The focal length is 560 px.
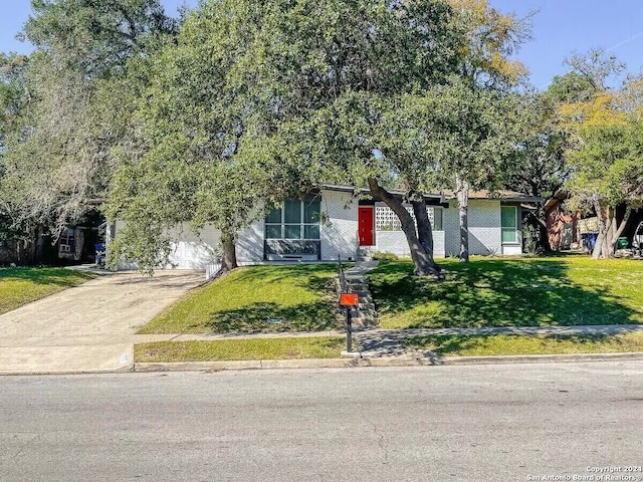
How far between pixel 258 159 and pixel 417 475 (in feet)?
23.3

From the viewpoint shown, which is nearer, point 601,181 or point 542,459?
point 542,459

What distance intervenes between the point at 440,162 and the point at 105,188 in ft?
53.9

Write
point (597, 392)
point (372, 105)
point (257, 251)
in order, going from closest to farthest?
point (597, 392) < point (372, 105) < point (257, 251)

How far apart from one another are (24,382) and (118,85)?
13.4 m

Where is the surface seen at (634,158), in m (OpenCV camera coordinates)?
(11.54, -3.06, 20.69)

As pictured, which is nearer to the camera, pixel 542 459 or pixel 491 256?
pixel 542 459

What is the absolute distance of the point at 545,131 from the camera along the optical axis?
28672mm

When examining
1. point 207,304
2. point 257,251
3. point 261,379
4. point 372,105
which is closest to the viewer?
point 261,379

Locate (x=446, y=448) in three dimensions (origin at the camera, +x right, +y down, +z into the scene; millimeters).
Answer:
(1213, 2011, 5438)

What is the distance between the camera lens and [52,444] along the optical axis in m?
5.81

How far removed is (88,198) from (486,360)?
17.7m

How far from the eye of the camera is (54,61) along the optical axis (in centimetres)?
2223

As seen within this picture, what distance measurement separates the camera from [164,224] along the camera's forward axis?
1290 centimetres

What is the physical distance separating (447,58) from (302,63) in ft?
13.3

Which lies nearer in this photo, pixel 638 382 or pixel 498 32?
pixel 638 382

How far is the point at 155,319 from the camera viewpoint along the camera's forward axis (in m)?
15.3

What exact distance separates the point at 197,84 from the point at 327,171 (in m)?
3.79

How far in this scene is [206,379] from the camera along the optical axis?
970 centimetres

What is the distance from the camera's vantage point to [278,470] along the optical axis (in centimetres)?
489

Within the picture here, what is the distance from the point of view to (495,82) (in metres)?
23.8

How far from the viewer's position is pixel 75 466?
201 inches

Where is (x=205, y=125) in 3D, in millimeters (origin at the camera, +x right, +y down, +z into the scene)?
(-2483, -2483, 12000)
